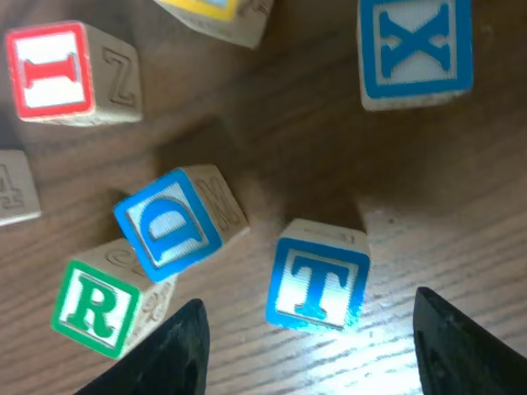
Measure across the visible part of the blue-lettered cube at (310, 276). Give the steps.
Real size: about 2.9 cm
Edges: (273, 269), (365, 287)
Apparent size = sqrt((365 - 273)^2 + (287 - 269)^2) = 94 px
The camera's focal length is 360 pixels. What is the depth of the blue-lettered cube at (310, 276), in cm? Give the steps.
Depth = focal length * real size / apparent size = 360 * 2.9 / 94 = 11.1 cm
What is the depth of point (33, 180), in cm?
15.8
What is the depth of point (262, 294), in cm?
14.9
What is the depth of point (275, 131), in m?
0.141
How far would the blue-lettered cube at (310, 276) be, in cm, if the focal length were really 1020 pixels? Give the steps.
Depth = focal length * real size / apparent size = 1020 * 2.9 / 94 = 31.5 cm
